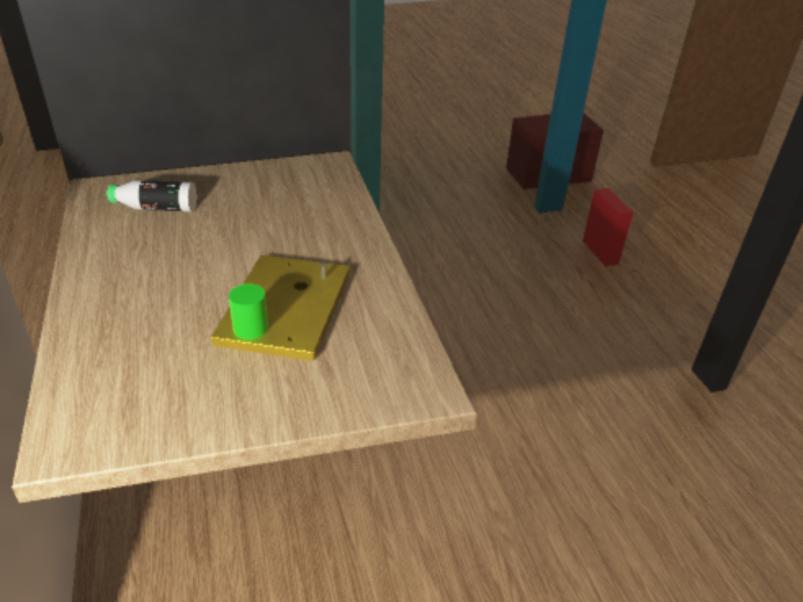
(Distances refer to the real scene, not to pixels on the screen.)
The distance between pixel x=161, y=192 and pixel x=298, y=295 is 355 mm.
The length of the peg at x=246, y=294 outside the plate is 56 mm.
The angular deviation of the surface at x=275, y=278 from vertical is 90°.
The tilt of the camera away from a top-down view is 54°.
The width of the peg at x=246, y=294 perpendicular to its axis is 47 mm.
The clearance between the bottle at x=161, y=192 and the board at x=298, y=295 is 194 mm.
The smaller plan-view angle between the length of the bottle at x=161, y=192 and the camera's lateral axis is 3°.
